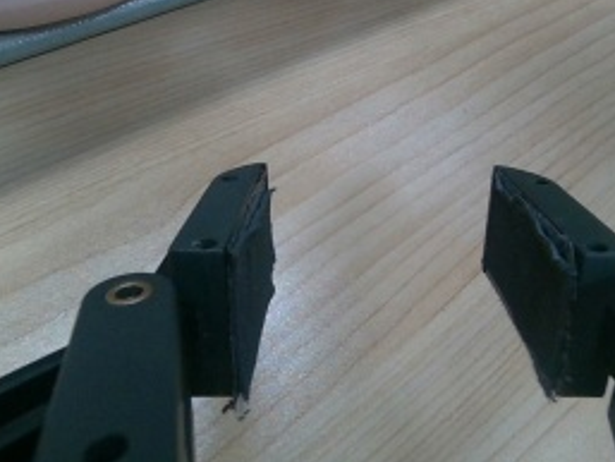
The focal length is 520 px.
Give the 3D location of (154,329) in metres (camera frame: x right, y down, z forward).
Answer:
(-0.020, 0.013, 0.069)

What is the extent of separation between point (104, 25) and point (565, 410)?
19.4 centimetres

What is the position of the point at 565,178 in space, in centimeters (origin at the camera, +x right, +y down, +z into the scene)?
(9.9, -2.0, 19.1)

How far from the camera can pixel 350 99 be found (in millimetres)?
191

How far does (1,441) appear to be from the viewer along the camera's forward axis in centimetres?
6.5

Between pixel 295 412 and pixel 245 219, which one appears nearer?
pixel 245 219

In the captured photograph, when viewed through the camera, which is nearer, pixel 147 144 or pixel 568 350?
pixel 568 350

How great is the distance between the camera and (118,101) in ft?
0.568

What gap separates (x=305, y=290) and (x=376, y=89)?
8.8 centimetres

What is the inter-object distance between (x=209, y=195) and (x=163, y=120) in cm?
8.7

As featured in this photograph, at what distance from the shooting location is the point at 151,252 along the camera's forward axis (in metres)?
0.151

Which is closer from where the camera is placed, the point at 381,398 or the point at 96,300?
the point at 96,300

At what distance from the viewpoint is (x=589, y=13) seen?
24.8 cm

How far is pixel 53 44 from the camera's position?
176mm

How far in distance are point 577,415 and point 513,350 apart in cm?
2.5

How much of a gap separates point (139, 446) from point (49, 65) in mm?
159

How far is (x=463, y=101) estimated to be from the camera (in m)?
0.201

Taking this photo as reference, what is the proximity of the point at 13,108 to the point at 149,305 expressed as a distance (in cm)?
12.4

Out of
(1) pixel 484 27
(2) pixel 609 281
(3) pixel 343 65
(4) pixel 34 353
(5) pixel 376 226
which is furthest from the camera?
(1) pixel 484 27

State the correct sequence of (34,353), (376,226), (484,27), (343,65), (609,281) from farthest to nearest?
(484,27)
(343,65)
(376,226)
(34,353)
(609,281)

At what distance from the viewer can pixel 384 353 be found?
147mm

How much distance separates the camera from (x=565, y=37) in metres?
0.234

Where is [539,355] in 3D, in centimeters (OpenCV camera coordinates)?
(4.0, 2.1, 8.7)
